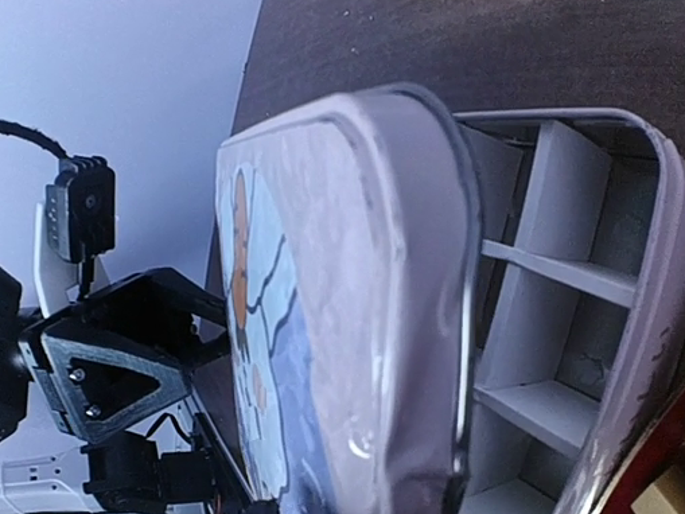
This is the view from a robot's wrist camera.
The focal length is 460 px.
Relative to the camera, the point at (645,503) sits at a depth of 105 millimetres.
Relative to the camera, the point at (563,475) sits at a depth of 149 millimetres.
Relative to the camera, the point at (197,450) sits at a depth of 522 millimetres.
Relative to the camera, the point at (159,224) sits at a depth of 596 millimetres.
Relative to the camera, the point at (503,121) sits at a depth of 142 millimetres.
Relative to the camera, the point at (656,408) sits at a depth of 122 millimetres.
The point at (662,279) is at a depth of 97 millimetres.
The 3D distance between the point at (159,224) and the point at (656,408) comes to 602 millimetres.
